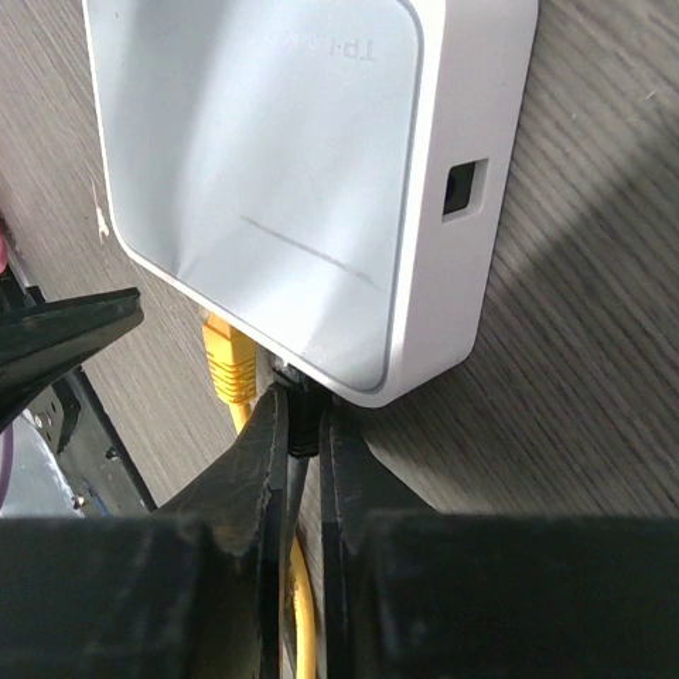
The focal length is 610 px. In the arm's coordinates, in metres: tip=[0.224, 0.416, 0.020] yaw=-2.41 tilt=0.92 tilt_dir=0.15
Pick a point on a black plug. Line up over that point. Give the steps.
Black plug: pixel (300, 395)
Where the gripper would land: (331, 400)
Gap right in the image ≈ 0.006 m, after correcting for the viewing angle (in raw pixels, the point is left of the landing spot)
Gap up in the image ≈ 0.010 m
Image right, in the arm's axes = (cos(yaw), sin(yaw)) = (cos(-2.41), sin(-2.41)) = (-0.744, -0.668)
Image up, in the arm's axes = (-sin(yaw), cos(yaw)) = (0.668, -0.744)
Move = gap right · image right + gap up · image up = 0.006 · (-0.744, -0.668) + 0.010 · (0.668, -0.744) = (0.002, -0.011) m
Target = tip + move = (0.224, 0.416) + (0.002, -0.011) = (0.226, 0.405) m
Distance to move = √(0.002² + (-0.011)²) = 0.011 m
Lined up before moving (within 0.02 m)? 0.011 < 0.02, so yes
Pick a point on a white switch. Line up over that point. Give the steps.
White switch: pixel (283, 157)
Where the gripper would land: (331, 400)
Gap right in the image ≈ 0.015 m, after correcting for the viewing angle (in raw pixels, the point is left of the landing spot)
Gap up in the image ≈ 0.063 m
Image right, in the arm's axes = (cos(yaw), sin(yaw)) = (cos(-2.41), sin(-2.41)) = (-0.744, -0.668)
Image up, in the arm's axes = (-sin(yaw), cos(yaw)) = (0.668, -0.744)
Move = gap right · image right + gap up · image up = 0.015 · (-0.744, -0.668) + 0.063 · (0.668, -0.744) = (0.031, -0.057) m
Target = tip + move = (0.224, 0.416) + (0.031, -0.057) = (0.255, 0.359) m
Distance to move = √(0.031² + (-0.057)²) = 0.065 m
Lined up before moving (within 0.02 m)? 0.065 ≥ 0.02, so no
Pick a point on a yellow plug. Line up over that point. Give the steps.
Yellow plug: pixel (231, 358)
Where the gripper would land: (331, 400)
Gap right in the image ≈ -0.019 m
Gap up in the image ≈ 0.010 m
Image right, in the arm's axes = (cos(yaw), sin(yaw)) = (cos(-2.41), sin(-2.41)) = (-0.744, -0.668)
Image up, in the arm's axes = (-sin(yaw), cos(yaw)) = (0.668, -0.744)
Move = gap right · image right + gap up · image up = -0.019 · (-0.744, -0.668) + 0.010 · (0.668, -0.744) = (0.021, 0.005) m
Target = tip + move = (0.224, 0.416) + (0.021, 0.005) = (0.245, 0.421) m
Distance to move = √(0.021² + 0.005²) = 0.022 m
Lined up before moving (within 0.02 m)? 0.022 ≥ 0.02, so no
